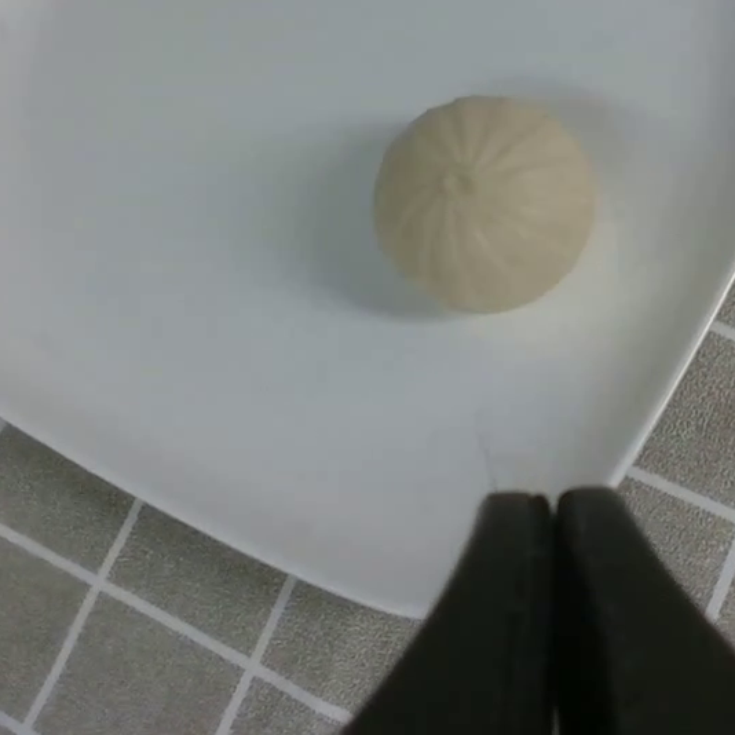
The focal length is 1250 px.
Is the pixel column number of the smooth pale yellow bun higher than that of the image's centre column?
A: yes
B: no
A
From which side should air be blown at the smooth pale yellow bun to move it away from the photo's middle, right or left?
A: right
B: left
B
